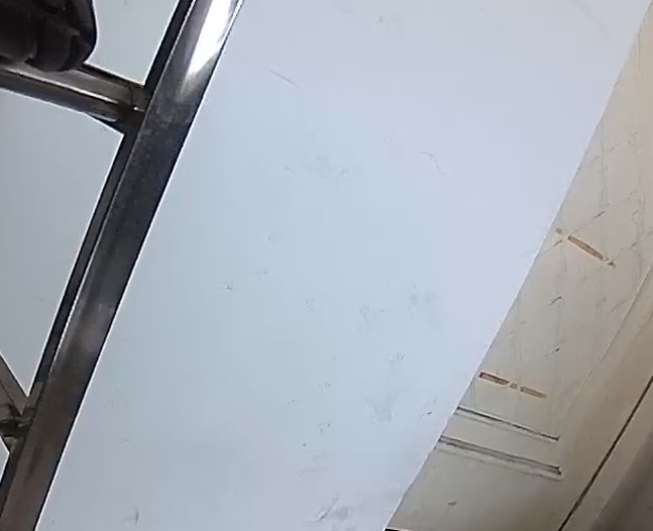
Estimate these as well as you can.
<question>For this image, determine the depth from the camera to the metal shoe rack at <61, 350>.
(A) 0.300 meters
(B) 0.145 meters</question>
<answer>(A)</answer>
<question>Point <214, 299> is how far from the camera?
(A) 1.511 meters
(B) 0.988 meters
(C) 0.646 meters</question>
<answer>(C)</answer>
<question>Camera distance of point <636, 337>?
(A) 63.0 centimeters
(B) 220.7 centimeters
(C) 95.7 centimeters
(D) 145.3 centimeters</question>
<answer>(D)</answer>
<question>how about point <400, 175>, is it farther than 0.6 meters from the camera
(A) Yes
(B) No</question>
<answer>(A)</answer>
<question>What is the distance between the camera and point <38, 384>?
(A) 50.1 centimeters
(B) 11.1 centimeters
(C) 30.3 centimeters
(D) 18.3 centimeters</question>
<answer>(C)</answer>
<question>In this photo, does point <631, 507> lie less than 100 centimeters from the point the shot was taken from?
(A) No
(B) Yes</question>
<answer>(A)</answer>
